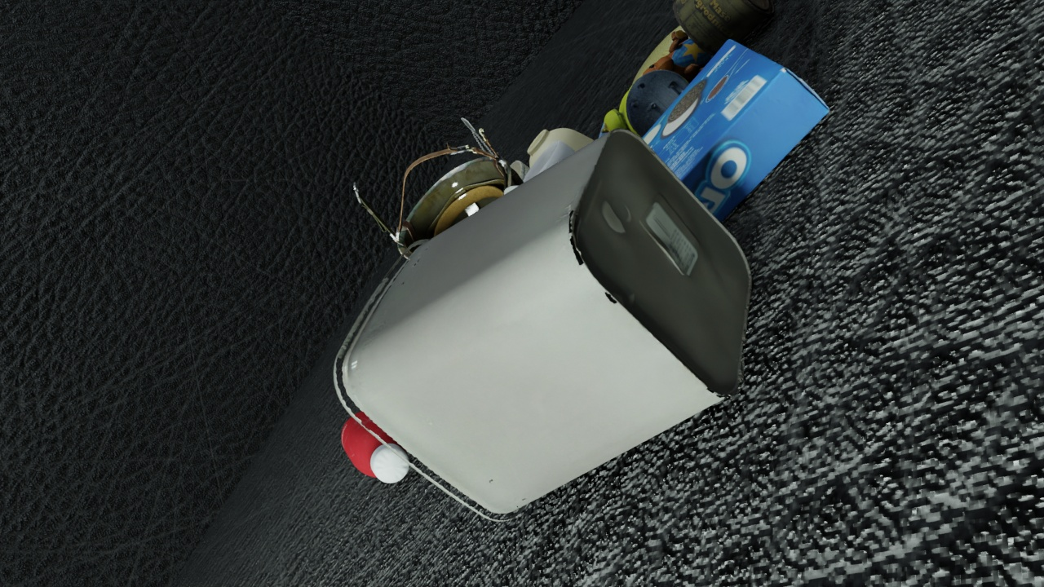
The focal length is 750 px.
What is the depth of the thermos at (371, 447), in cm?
98.5
